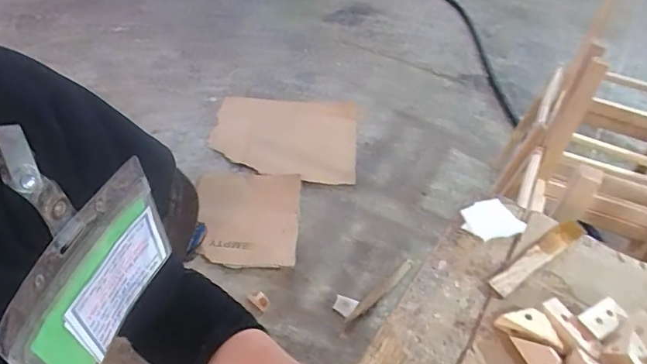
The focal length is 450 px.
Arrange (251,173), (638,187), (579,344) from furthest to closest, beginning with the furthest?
(251,173) → (638,187) → (579,344)

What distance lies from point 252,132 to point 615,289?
66.61 inches

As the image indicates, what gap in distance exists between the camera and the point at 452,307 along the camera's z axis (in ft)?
2.19

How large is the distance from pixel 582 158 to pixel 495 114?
116.9 centimetres

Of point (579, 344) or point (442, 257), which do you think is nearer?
point (579, 344)

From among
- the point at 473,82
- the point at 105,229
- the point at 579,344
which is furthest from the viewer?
the point at 473,82

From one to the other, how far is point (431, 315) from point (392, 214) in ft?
4.06

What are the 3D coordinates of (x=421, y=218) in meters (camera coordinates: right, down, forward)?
(0.408, 0.150, 1.885)

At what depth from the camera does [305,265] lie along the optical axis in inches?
65.53

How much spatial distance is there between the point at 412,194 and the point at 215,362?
1712mm

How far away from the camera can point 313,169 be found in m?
2.00

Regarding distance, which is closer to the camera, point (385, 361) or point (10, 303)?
point (10, 303)

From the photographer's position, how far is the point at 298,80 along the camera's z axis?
8.300ft

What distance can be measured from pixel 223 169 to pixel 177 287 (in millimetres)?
1662

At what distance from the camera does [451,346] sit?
0.62 meters

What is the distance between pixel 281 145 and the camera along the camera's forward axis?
207.7cm

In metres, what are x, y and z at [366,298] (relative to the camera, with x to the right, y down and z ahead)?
(0.150, 0.411, 1.599)

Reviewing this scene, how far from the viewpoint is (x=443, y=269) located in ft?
2.31

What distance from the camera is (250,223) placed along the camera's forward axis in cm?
186.6

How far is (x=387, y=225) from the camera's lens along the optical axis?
1.84 metres

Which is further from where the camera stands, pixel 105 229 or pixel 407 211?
pixel 407 211

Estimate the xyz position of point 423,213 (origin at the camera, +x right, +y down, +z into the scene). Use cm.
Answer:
(41.8, 13.1, 189.9)

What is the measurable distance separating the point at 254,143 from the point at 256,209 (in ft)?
1.15
